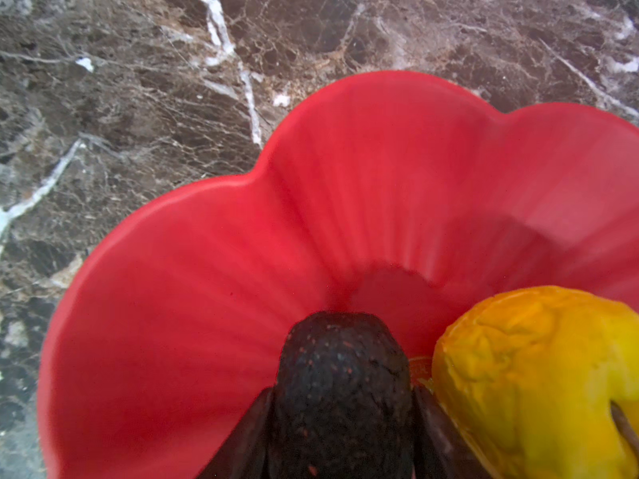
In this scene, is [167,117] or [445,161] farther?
[167,117]

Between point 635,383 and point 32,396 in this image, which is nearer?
point 635,383

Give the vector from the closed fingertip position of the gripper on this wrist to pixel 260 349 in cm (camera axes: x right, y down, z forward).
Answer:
(-3.1, -0.9, 1.9)

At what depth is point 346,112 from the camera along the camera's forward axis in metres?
0.092

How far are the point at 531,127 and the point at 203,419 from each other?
0.151 m

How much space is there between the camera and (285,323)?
0.380 ft

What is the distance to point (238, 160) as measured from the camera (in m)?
0.139

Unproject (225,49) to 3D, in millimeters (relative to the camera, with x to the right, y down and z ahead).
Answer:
(-50, -95, 151)

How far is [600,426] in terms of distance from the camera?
2.26 inches

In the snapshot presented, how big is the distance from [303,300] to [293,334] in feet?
0.096

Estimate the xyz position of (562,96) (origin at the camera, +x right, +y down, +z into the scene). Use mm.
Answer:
(144, -79, 149)

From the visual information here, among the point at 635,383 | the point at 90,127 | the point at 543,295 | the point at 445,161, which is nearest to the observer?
the point at 635,383

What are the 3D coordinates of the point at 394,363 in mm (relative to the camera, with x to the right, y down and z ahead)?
(22, 33, 76)

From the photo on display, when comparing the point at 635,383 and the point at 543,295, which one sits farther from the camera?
the point at 543,295

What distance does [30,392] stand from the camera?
11.9cm

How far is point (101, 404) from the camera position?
8.0cm

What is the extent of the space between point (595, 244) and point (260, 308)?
5.41 inches

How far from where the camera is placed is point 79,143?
0.140 metres

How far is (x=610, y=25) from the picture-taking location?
158mm

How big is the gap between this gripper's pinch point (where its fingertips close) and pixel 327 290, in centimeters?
4.0

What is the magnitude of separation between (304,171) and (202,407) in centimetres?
8.5

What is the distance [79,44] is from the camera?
150mm

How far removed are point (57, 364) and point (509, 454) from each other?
0.391 feet

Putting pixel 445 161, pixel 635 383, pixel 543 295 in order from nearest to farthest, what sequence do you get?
1. pixel 635 383
2. pixel 543 295
3. pixel 445 161

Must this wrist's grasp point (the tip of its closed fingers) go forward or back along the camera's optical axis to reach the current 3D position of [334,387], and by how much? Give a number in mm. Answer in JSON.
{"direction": "back", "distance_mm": 22}

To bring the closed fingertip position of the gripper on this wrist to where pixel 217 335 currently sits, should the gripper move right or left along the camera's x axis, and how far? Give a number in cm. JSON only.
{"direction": "left", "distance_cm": 4.4}

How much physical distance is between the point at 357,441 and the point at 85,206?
0.484ft
